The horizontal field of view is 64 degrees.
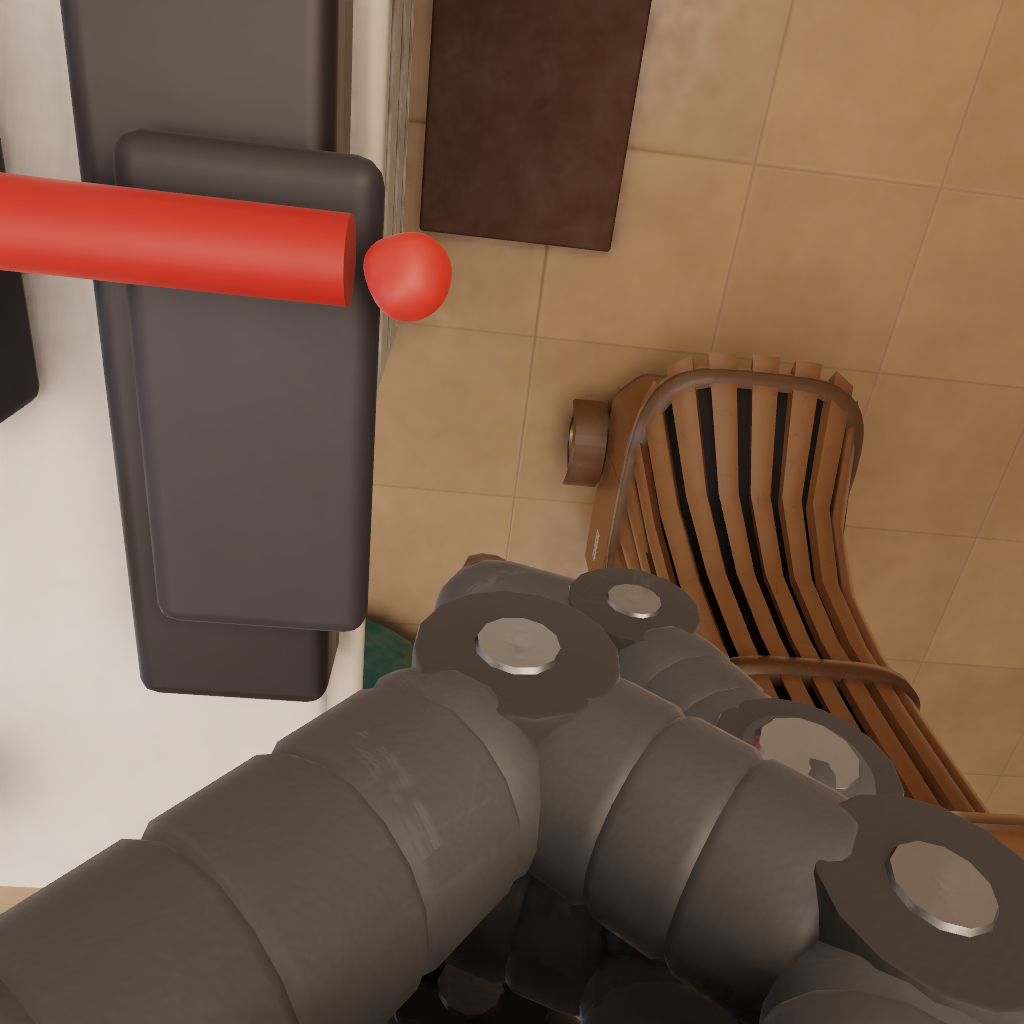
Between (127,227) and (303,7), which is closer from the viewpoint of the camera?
(127,227)

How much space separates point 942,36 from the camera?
1.166 meters

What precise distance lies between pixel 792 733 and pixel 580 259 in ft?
4.187

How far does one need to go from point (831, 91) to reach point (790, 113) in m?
0.063

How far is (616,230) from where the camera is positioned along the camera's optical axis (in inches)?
50.16

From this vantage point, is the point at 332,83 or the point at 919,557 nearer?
the point at 332,83

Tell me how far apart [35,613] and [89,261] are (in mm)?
268

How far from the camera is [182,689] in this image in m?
0.397

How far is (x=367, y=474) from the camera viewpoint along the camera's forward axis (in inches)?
12.99

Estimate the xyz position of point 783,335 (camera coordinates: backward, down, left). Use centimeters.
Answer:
(-136.3, -29.7, -45.6)

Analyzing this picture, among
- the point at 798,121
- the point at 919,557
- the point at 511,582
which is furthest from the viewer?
the point at 919,557

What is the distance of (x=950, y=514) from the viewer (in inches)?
60.49

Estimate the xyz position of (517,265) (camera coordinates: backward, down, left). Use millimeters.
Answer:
(-1293, -393, -9)

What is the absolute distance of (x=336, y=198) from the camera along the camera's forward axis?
0.277m

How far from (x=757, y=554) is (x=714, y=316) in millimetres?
468

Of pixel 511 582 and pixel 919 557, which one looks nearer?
pixel 511 582

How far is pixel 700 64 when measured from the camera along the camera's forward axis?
117.2 centimetres

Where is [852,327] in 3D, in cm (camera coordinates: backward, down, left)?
(-136.1, -31.0, -57.2)

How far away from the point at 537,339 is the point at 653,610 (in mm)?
1271

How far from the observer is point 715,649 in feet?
0.363

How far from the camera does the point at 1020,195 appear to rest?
1.272 m

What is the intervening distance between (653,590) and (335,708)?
6.8 cm

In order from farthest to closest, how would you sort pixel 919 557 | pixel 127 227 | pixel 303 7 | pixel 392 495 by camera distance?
pixel 919 557
pixel 392 495
pixel 303 7
pixel 127 227
